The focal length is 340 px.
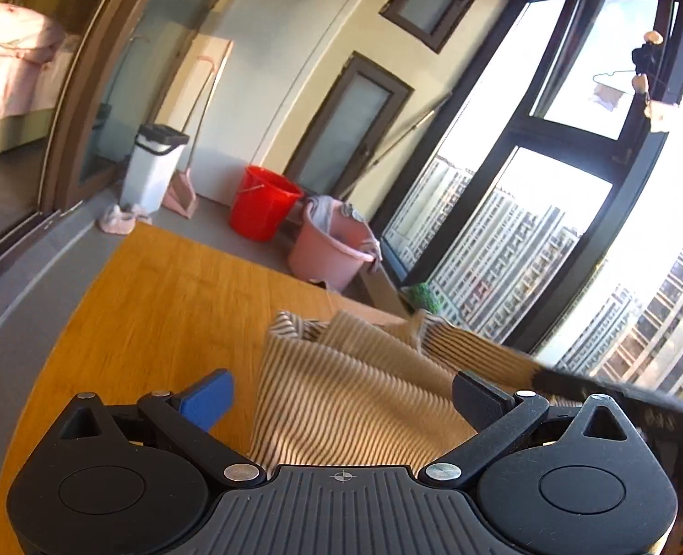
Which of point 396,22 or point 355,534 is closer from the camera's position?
point 355,534

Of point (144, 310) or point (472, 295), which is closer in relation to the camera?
point (144, 310)

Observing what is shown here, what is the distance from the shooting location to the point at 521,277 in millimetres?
1088

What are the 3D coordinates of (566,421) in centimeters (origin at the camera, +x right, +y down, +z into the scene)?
(6.5, 4.0, 7.6)

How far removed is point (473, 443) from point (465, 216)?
1.491 meters

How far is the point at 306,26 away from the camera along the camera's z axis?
145.8 centimetres

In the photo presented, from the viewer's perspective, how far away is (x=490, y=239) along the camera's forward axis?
1285 millimetres

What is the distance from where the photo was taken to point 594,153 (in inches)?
33.32

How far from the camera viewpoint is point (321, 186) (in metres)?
1.990

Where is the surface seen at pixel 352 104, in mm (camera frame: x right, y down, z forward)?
(61, -982, 1767)

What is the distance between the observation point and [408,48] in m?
1.620

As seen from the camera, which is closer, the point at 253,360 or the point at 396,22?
the point at 253,360

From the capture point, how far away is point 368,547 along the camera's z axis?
3.9 cm

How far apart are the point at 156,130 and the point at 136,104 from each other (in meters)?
0.438

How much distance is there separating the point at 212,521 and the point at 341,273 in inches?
59.82

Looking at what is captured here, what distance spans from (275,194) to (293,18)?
100.3 centimetres

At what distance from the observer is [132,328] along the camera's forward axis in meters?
0.221
